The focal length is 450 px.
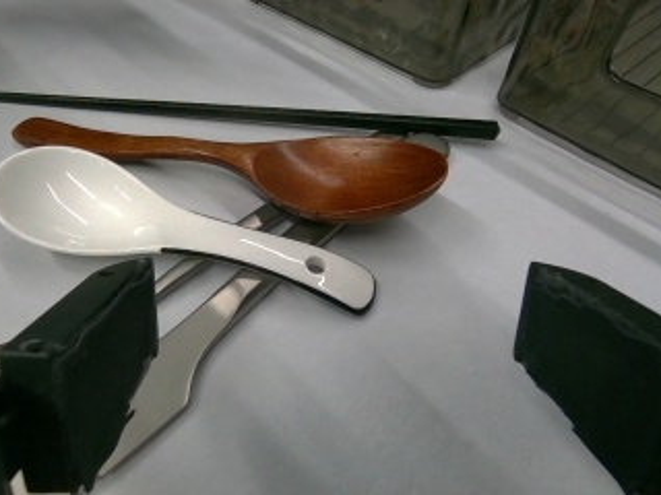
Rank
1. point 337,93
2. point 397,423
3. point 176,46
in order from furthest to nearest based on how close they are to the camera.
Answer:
point 176,46, point 337,93, point 397,423

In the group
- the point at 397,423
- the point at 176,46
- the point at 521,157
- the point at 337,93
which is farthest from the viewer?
the point at 176,46

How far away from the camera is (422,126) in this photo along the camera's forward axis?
19.0 centimetres

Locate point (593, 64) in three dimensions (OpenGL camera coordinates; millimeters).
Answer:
(93, 65, -167)

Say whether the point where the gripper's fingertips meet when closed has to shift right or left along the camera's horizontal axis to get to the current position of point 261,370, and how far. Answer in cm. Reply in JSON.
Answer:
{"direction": "left", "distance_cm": 1.9}

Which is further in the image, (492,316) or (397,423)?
(492,316)

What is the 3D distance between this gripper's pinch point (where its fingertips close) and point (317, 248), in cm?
3.1

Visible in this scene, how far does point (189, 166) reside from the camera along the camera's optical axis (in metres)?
0.181

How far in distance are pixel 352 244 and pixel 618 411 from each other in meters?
0.098

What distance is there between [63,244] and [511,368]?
0.143m

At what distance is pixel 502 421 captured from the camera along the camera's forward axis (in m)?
0.123

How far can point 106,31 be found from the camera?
253 mm

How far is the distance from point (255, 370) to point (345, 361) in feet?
0.087

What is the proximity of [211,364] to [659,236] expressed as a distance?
6.19 inches

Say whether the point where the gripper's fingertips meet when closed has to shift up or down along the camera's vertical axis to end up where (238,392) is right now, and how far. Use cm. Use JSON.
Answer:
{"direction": "down", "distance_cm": 3.4}

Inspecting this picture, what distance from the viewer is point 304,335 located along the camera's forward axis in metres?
0.137

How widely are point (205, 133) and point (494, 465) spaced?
6.43 inches

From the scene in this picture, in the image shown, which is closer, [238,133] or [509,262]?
[509,262]

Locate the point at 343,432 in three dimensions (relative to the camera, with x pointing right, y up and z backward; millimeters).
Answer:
(3, -49, -119)

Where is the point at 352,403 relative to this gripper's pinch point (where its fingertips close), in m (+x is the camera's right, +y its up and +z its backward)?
(0.007, -0.036, -0.011)

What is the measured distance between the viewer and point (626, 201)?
0.175m

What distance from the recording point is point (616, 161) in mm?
180

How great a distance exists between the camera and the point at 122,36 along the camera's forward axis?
250 millimetres

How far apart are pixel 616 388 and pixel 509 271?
84 millimetres

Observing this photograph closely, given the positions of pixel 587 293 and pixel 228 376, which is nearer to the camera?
pixel 587 293

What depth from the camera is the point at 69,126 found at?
7.30 inches

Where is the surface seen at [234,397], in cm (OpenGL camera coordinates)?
(-2.7, -4.2, -12.4)
